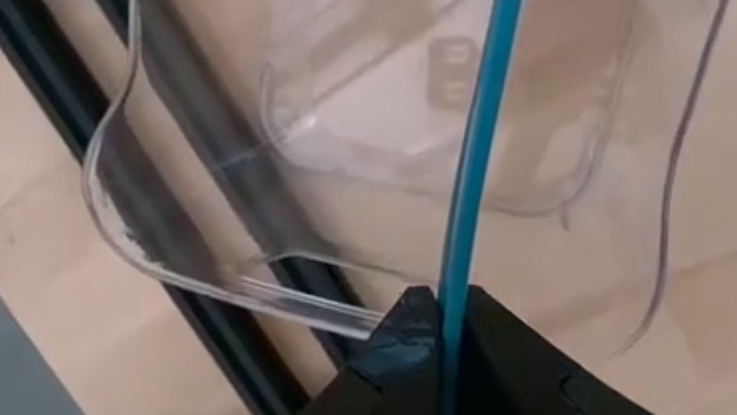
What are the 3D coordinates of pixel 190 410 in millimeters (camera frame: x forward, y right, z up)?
(349, -97, -111)

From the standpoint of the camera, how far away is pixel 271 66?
28.3 cm

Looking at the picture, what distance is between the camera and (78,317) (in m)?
0.354

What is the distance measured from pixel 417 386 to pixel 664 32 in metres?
0.218

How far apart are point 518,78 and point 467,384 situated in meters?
0.194

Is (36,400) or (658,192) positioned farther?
(36,400)

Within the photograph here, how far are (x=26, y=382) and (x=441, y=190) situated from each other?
1.523 m

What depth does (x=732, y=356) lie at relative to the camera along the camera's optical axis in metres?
0.271

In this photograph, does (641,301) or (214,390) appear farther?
(214,390)

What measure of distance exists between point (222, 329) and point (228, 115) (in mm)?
103

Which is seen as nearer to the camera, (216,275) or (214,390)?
(216,275)

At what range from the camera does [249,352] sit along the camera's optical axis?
0.311 m

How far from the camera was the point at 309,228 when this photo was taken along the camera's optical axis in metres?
0.300

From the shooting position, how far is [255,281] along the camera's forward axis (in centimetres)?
29.9

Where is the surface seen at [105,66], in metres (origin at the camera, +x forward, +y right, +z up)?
(0.298, -0.122, 0.065)

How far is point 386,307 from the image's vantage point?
0.304 m

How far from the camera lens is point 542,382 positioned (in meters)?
0.071
